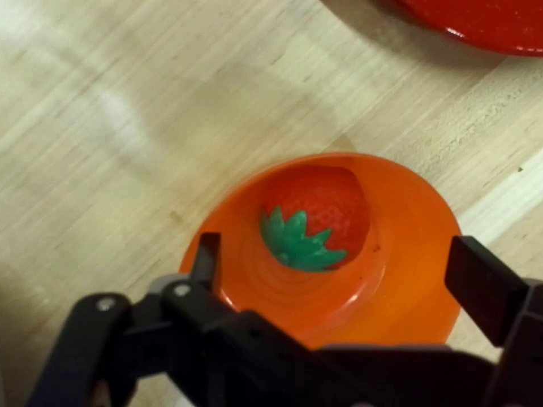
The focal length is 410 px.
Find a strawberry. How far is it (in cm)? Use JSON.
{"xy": [330, 206], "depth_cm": 17.7}
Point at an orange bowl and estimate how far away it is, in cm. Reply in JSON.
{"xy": [417, 282], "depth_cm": 20.0}
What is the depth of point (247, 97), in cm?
18.1
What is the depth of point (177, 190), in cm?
18.8
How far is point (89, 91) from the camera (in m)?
0.170
